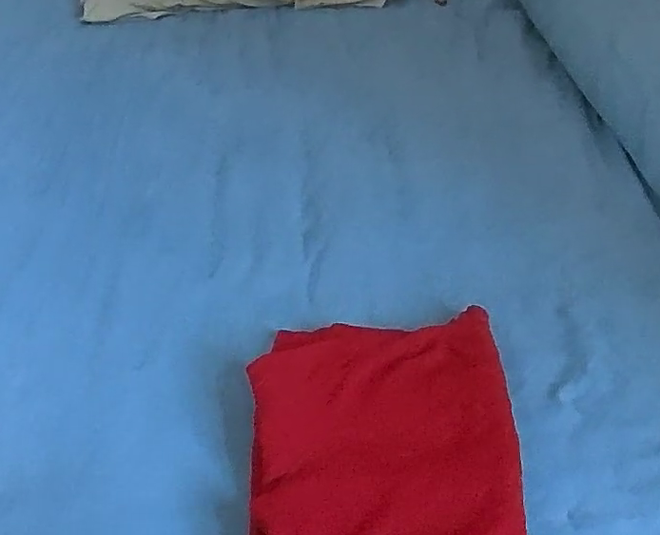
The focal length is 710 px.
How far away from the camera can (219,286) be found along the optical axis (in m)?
0.752

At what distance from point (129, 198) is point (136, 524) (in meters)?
0.464

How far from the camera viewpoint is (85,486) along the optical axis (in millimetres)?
557

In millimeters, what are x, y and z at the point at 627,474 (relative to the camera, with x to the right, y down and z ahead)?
(279, 172, 593)

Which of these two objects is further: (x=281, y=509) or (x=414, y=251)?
(x=414, y=251)

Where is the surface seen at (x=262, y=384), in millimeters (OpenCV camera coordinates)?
(-61, 106, 634)

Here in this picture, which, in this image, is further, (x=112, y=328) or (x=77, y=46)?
(x=77, y=46)

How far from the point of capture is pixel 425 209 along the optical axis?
87.3cm

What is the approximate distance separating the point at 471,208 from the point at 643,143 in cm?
29.6

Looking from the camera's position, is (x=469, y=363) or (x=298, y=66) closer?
(x=469, y=363)

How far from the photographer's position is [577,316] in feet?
2.447

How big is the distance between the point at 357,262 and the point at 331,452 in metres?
0.265

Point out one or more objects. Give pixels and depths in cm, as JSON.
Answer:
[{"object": "red garment", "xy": [389, 461], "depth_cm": 57.8}, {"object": "bed", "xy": [113, 252], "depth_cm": 79.4}]

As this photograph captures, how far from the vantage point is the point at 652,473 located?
594 millimetres

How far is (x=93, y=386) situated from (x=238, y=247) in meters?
0.242

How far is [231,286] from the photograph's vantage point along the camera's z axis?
0.753 meters

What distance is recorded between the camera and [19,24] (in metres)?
1.323

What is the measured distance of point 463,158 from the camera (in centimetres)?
96.6
